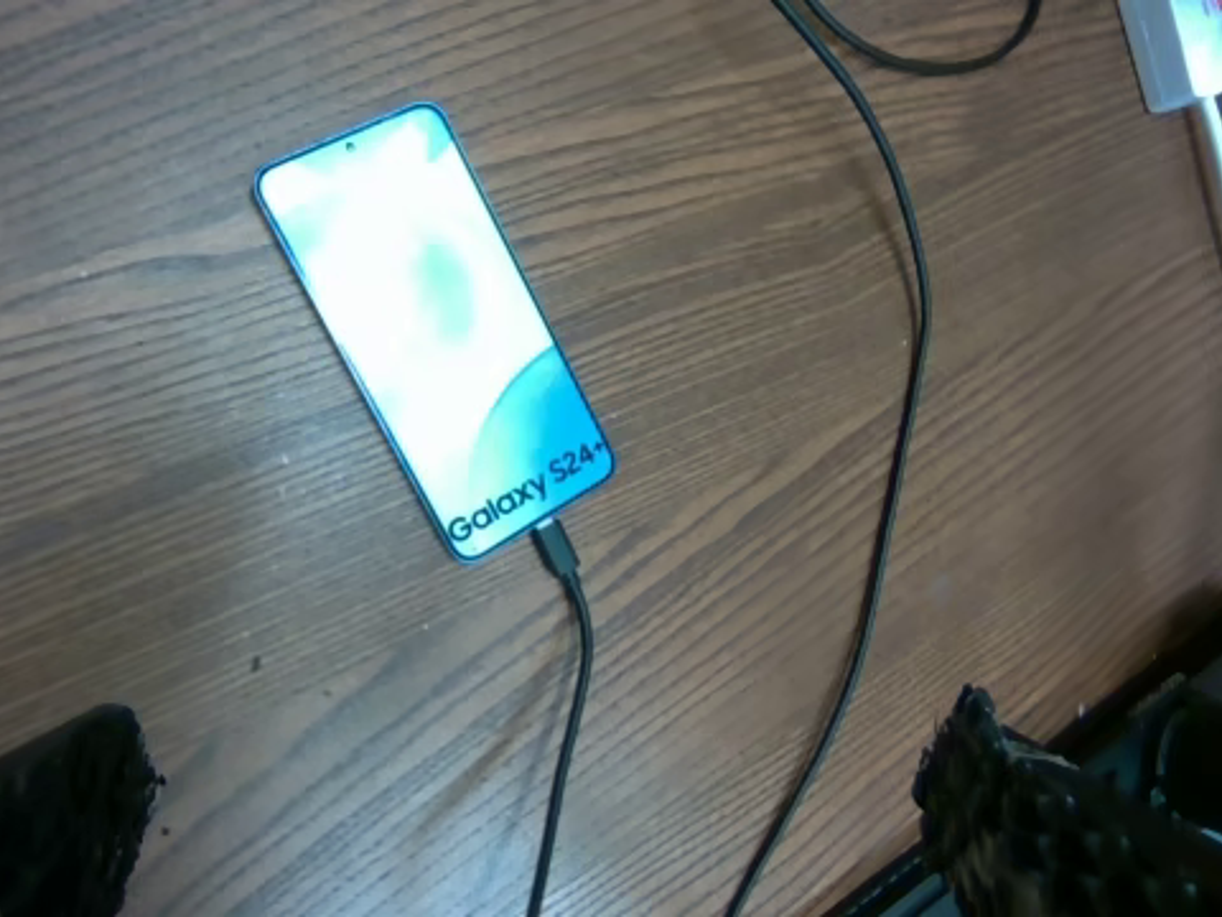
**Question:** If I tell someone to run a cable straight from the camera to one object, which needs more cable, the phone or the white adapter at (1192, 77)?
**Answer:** the white adapter

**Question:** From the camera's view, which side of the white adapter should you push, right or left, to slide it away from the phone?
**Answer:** left

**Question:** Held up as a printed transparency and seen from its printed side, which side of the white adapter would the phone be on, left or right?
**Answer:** left

